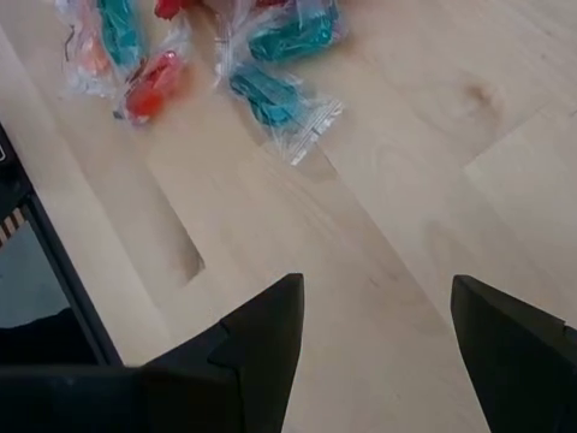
Tell the distance of the fingers tips to the teal sweet at pixel (273, 96). In millimeters, please. Answer in JSON.
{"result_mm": 130}

